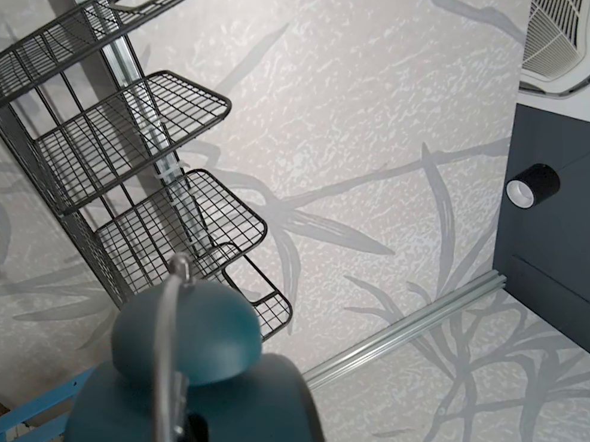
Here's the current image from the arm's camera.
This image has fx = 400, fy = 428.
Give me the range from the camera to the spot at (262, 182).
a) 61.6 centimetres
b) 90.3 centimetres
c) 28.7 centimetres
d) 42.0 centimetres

a

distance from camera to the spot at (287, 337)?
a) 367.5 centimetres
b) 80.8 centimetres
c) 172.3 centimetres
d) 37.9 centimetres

b

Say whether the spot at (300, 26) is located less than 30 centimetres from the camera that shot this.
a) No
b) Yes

a

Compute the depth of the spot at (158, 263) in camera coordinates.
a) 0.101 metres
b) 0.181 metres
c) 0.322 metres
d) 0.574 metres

d

